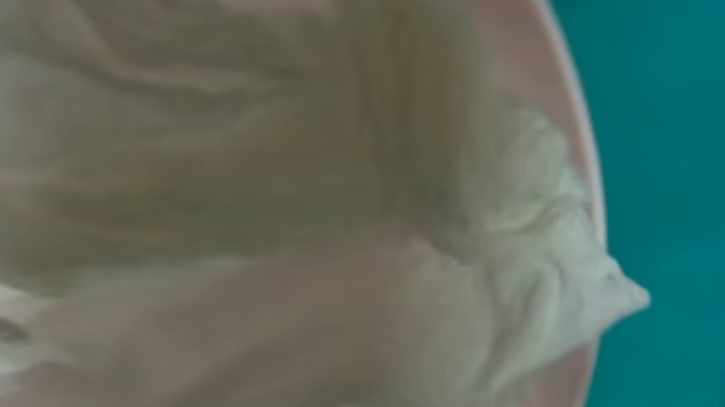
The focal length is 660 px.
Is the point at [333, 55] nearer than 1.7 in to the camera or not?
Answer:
No.
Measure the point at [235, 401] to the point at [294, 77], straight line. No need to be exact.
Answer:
2 in.
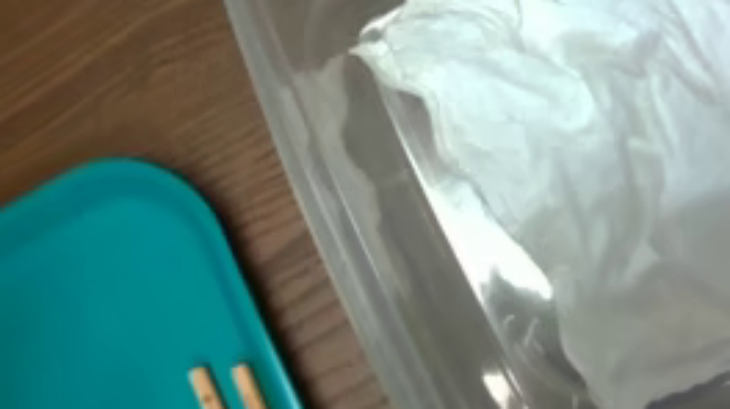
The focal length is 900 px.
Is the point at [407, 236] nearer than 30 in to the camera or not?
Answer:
Yes.
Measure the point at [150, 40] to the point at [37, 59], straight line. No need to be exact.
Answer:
2 in.
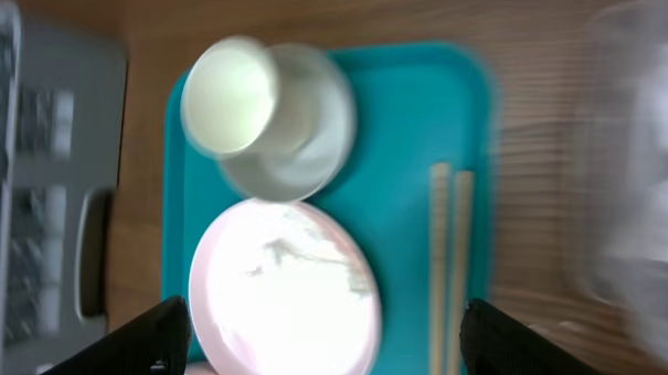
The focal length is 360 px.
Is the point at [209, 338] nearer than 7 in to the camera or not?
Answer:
No.
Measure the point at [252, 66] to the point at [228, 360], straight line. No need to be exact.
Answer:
11 in.
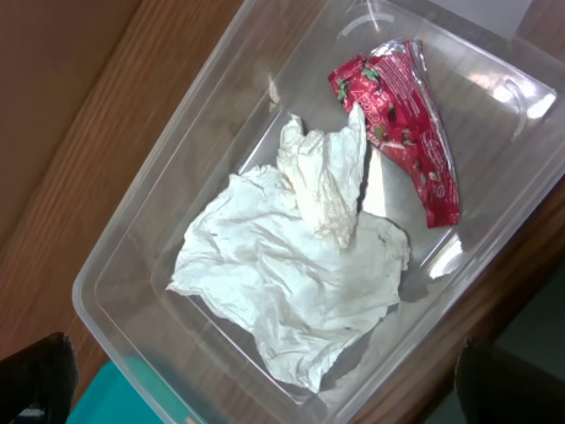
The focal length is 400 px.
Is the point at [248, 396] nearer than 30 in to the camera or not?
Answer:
Yes.
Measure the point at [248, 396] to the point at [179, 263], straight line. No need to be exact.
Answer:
5 in.
